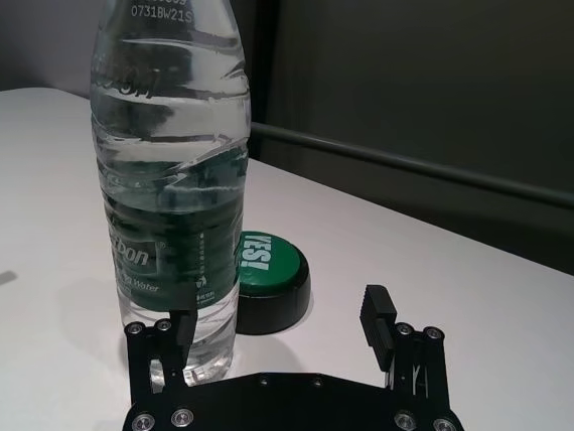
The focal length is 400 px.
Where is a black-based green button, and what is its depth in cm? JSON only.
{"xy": [270, 279], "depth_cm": 27.2}
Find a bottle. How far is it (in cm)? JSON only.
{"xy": [171, 180], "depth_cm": 15.2}
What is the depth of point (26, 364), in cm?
24.0
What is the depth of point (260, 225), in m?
0.395
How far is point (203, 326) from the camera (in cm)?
19.9
